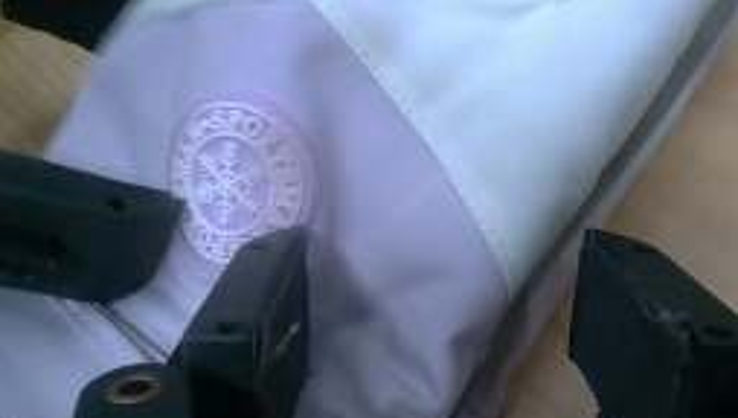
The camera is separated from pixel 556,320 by thirteen centimetres.
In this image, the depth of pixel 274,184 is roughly ten centimetres.
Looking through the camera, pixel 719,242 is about fourteen centimetres away.
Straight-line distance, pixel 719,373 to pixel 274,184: six centimetres.
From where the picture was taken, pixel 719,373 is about six centimetres away.
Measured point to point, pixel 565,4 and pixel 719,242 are eight centimetres apart.
